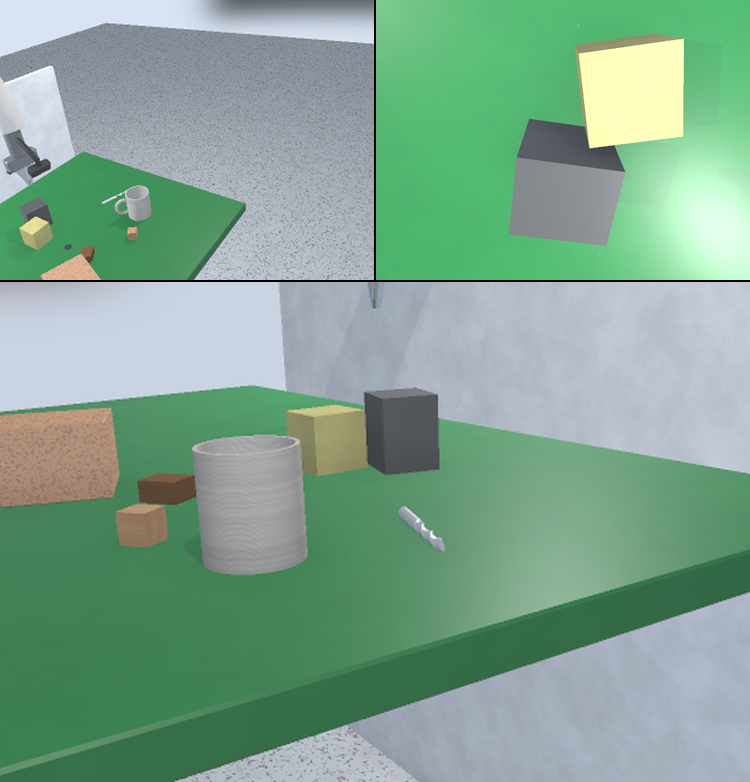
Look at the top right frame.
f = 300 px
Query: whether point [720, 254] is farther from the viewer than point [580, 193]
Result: Yes
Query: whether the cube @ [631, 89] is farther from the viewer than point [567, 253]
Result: No
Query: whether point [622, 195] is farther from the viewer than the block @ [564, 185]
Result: Yes
